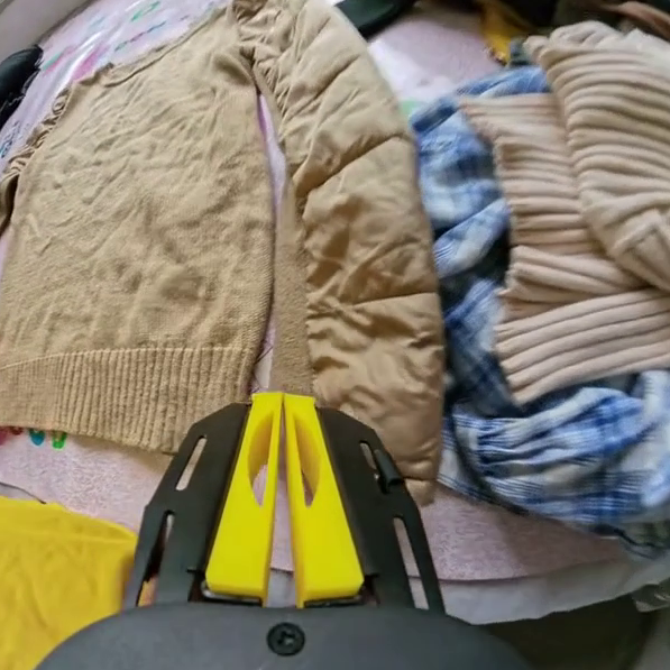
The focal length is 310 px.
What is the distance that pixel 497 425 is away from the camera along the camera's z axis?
0.203m

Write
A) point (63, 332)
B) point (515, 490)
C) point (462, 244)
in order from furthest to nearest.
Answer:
point (63, 332)
point (462, 244)
point (515, 490)

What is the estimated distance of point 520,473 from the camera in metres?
0.180

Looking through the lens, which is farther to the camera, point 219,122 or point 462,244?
point 219,122

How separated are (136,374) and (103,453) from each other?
4.47 inches

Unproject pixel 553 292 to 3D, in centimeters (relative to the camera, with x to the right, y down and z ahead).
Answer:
(15.2, -3.5, 19.5)

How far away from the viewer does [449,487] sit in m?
0.244

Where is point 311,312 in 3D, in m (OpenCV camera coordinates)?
(-0.020, -0.020, 0.277)

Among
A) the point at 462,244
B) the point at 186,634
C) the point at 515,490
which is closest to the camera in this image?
the point at 186,634

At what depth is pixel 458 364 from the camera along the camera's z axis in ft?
0.787

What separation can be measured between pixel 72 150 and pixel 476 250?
2.392ft

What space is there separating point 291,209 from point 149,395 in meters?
0.242

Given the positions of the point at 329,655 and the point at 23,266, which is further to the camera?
the point at 23,266

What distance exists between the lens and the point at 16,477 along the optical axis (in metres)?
0.299

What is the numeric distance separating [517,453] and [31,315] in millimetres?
634

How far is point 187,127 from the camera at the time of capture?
0.375m

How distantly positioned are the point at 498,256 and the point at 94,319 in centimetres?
44.0

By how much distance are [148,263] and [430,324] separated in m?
0.316

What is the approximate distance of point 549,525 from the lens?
222 mm

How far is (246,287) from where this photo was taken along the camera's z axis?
30.1 cm

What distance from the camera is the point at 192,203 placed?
336 millimetres

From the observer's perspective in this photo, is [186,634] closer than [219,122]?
Yes

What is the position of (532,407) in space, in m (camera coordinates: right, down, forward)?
(0.137, 0.043, 0.192)
